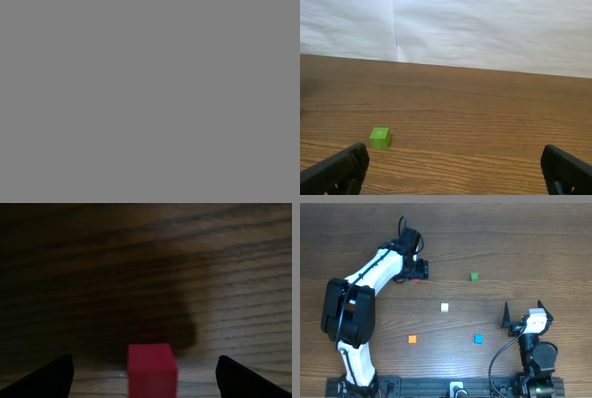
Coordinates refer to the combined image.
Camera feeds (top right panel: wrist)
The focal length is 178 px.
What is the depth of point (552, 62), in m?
0.610
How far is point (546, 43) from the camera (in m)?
0.575
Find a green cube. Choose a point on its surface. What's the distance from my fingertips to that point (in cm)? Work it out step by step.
Where the fingertips would meet: pixel (454, 153), depth ≈ 9.9 cm
Green cube: pixel (380, 137), depth ≈ 29.9 cm
Forward = object depth - fingertip depth = 29.9 - 9.9 = 20.0 cm
Right of the fingertips ≈ -12.5 cm
Down from the fingertips ≈ 3.5 cm
Distance = √(forward² + right² + down²) = √(20.0² + (-12.5)² + 3.5²) = 23.8 cm
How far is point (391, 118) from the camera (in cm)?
37.9
